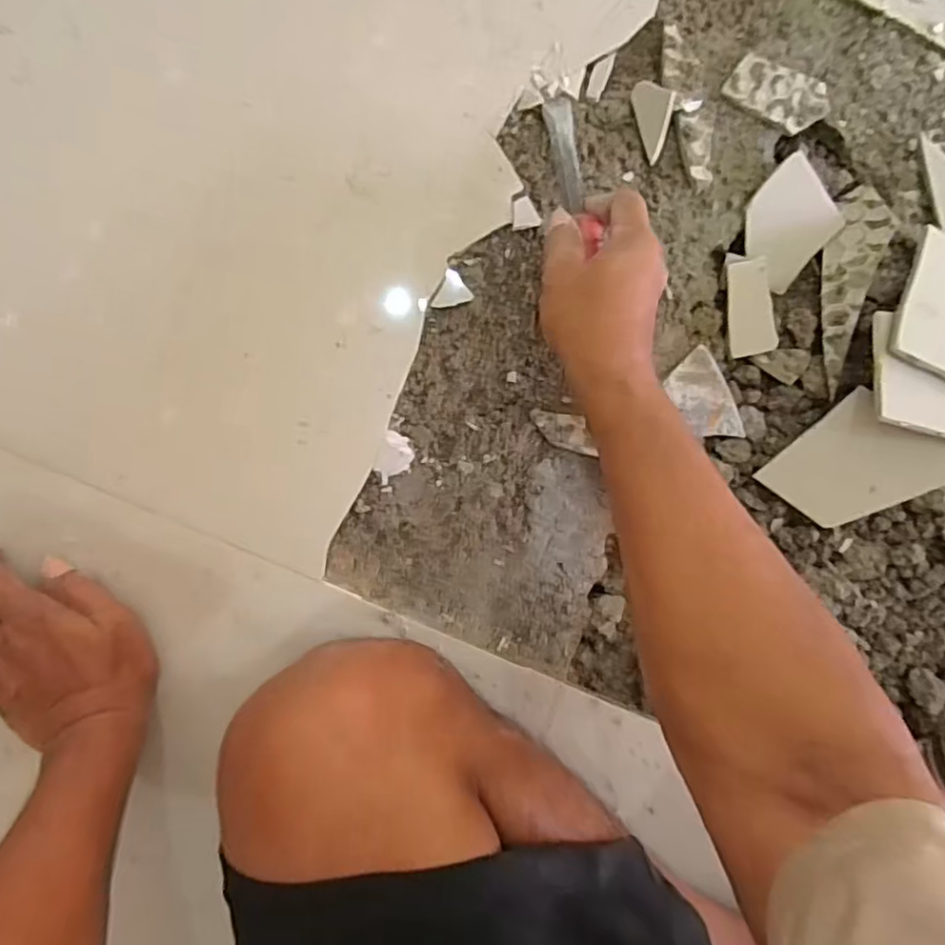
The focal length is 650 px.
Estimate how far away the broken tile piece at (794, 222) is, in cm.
53.2
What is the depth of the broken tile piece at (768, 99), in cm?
52.3
